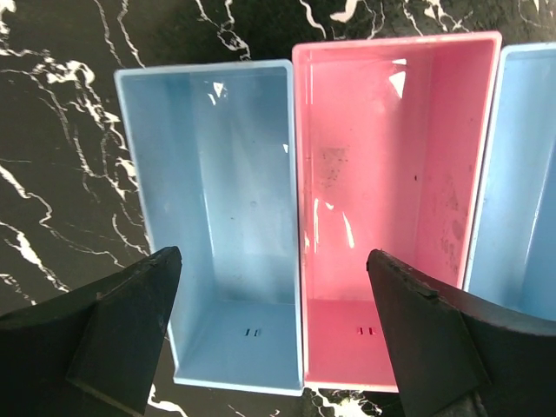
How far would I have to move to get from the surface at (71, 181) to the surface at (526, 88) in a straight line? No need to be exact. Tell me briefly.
Roughly 293 millimetres.
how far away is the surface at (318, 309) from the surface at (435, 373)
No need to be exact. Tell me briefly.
Close to 149 millimetres.
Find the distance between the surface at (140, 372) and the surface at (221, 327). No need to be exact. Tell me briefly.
Roughly 125 millimetres in a straight line.
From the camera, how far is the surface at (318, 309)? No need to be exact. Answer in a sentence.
The surface at (318, 309) sits about 234 millimetres away.
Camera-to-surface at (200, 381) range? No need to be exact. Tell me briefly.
Roughly 188 millimetres.
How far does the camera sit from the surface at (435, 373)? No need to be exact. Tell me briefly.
88 millimetres.
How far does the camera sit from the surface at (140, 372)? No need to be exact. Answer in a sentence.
The depth is 107 millimetres.
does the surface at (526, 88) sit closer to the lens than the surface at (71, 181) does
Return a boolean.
True
